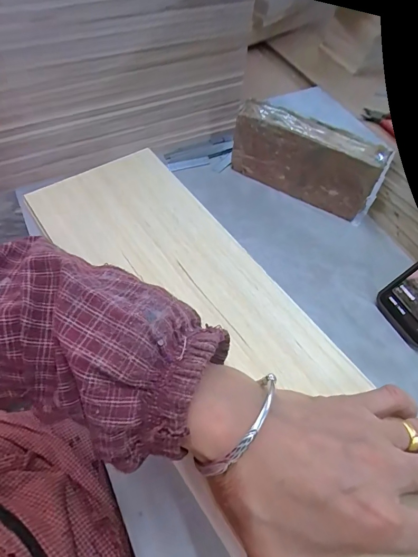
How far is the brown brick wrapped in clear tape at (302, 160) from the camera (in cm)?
52.5
